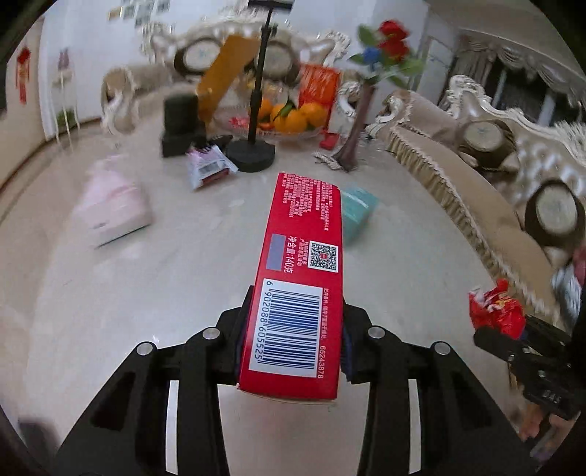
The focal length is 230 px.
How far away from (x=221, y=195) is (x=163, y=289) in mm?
171

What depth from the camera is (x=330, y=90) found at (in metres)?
0.494

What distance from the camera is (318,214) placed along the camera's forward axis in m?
0.094

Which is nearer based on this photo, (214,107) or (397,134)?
(214,107)

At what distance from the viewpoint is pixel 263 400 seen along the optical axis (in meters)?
0.147

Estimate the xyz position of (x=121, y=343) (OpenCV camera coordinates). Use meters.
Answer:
(-0.160, 0.098, 0.146)

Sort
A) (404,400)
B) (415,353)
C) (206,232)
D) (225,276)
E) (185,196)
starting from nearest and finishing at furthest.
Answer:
(404,400), (415,353), (225,276), (206,232), (185,196)

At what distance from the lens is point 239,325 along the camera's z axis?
73mm

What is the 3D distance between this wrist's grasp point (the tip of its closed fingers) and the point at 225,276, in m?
0.120

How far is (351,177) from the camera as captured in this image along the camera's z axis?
0.442 meters

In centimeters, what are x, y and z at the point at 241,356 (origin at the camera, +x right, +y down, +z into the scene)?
(-1.6, 3.8, 6.3)

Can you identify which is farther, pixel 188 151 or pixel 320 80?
pixel 320 80

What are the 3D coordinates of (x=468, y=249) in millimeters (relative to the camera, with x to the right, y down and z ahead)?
(351, 24, 349)

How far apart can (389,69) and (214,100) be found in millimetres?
418

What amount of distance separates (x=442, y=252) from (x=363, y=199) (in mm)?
181

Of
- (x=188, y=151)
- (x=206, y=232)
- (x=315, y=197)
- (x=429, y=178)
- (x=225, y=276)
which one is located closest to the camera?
(x=315, y=197)

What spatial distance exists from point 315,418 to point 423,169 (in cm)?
106.7

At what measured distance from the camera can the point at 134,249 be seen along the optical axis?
22.3 centimetres

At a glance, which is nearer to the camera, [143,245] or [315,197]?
[315,197]

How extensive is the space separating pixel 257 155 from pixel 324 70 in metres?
0.338

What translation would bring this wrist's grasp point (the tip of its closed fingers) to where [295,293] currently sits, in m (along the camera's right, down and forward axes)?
(0.001, -0.016, -0.057)

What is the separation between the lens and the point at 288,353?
0.062 meters

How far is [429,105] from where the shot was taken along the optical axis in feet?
3.415

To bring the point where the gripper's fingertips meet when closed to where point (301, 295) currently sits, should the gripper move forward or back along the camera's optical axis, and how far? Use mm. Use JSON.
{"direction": "back", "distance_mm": 57}

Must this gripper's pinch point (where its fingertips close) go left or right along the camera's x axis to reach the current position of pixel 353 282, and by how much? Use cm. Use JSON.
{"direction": "right", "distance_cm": 7.1}

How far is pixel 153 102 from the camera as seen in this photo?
934 mm

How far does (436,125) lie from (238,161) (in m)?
1.383
